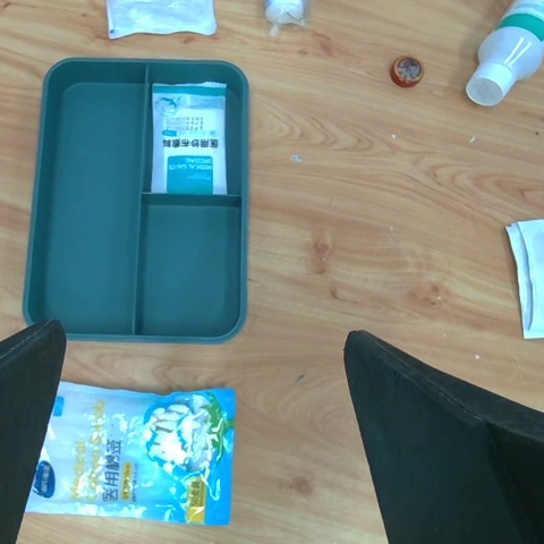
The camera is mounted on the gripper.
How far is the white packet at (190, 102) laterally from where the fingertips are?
Left by 1.6 cm
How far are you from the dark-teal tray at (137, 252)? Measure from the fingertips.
21.3 cm
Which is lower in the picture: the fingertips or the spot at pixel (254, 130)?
The fingertips
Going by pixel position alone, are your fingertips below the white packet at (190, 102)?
Yes
